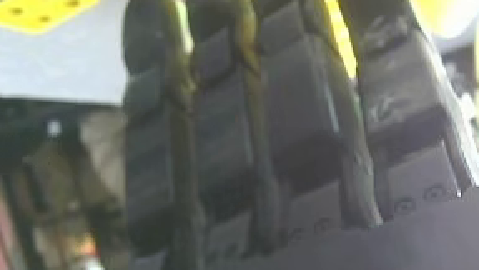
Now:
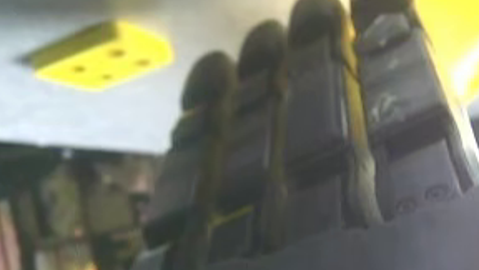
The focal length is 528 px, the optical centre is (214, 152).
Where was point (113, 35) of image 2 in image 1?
out of view
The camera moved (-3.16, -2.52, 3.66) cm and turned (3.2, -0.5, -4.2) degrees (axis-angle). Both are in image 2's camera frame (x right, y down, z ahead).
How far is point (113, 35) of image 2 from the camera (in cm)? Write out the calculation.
Match in image 1: out of view, so can't triangulate
Estimated depth ≈ 19.3 cm
